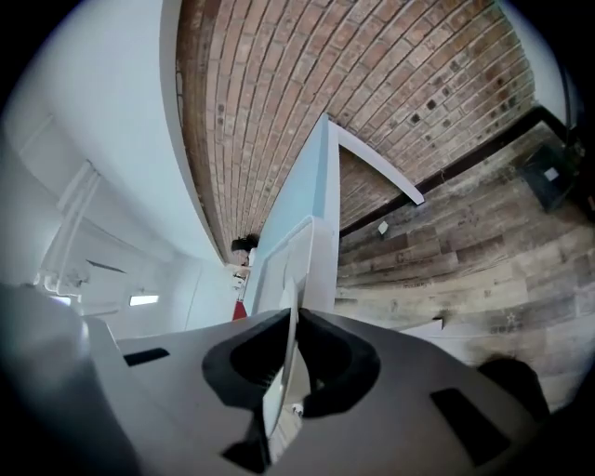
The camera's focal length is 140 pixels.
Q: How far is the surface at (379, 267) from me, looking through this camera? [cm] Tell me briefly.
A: The camera sees the surface at (379, 267) at a depth of 88.5cm.
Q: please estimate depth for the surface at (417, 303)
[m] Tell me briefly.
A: From the viewpoint of this photo, the surface at (417, 303) is 0.566m away.
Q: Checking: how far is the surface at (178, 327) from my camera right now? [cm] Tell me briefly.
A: From where the picture was taken, the surface at (178, 327) is about 311.2cm away.
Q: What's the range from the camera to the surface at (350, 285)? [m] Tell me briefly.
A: From where the picture was taken, the surface at (350, 285) is about 1.098m away.
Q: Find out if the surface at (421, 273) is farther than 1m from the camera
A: nope
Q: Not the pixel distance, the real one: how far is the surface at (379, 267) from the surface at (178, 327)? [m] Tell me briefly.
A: distance from the surface at (379, 267) to the surface at (178, 327) is roughly 5.331m
